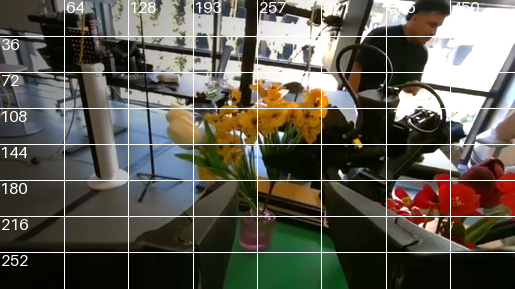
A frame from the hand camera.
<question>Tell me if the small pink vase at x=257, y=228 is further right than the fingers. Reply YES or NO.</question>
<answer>NO</answer>
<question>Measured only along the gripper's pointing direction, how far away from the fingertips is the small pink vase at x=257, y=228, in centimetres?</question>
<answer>32.0 cm forward.</answer>
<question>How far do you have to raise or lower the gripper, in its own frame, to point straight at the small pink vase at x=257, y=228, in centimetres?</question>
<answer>Estimate: 26.4 cm down.</answer>
